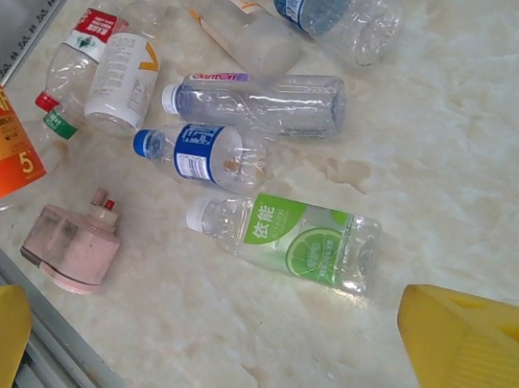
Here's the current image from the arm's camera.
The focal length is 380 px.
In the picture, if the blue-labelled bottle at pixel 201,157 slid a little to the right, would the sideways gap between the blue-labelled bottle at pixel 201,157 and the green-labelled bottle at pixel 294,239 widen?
No
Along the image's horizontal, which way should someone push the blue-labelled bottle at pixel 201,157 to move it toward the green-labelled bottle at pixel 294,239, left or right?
Right
